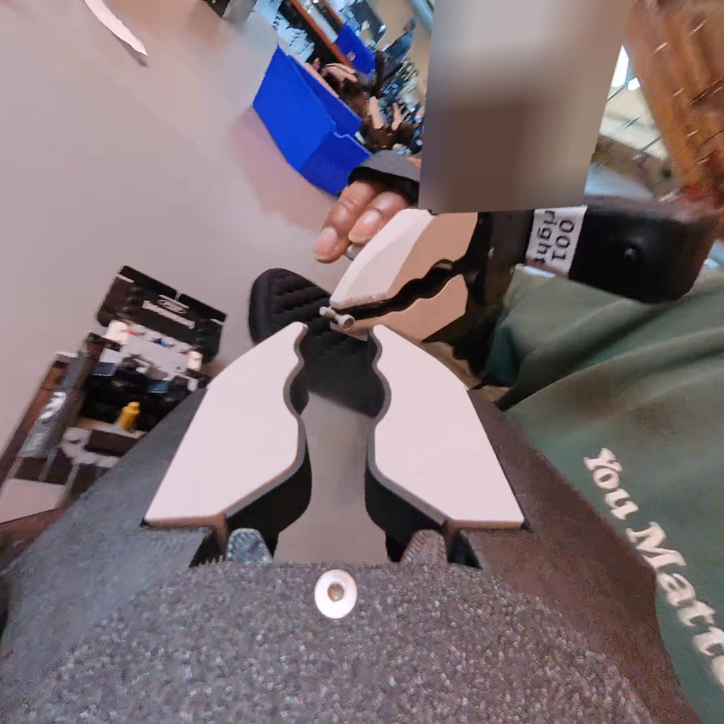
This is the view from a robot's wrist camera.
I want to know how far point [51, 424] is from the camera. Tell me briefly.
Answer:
Around 13.1 cm.
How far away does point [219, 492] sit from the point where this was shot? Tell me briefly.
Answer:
Somewhere near 6.6 cm.
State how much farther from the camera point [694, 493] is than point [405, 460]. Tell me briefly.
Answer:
About 13.0 cm.
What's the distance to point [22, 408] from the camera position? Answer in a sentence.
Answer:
The camera is 14.6 cm from point [22, 408].
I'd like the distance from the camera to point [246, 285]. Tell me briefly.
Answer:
30.6 cm from the camera.
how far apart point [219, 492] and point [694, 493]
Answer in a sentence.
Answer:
That's roughly 25.7 cm.
